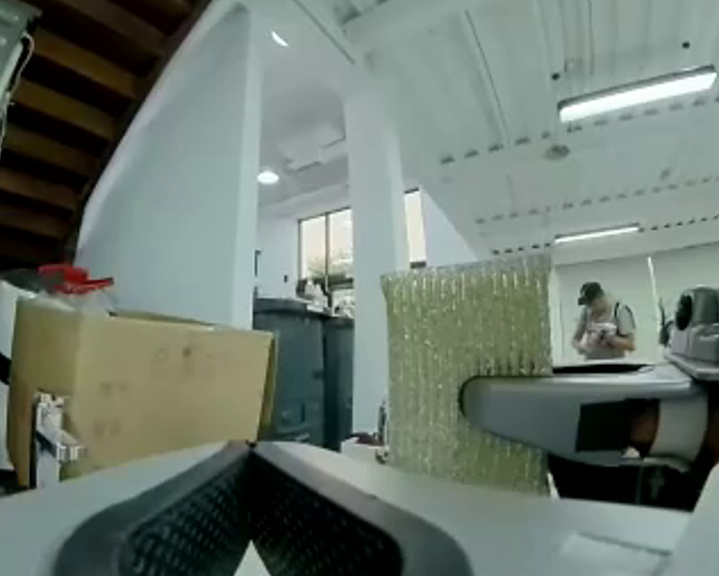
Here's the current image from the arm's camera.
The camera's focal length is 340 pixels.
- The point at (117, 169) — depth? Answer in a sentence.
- Relative to the camera, the point at (117, 169) sits at a depth of 1.63 meters.
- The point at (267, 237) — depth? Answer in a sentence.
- Relative to the camera, the point at (267, 237) sits at a depth of 3.98 meters.
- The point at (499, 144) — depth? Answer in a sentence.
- Relative to the camera, the point at (499, 144) sits at a depth of 3.04 meters.
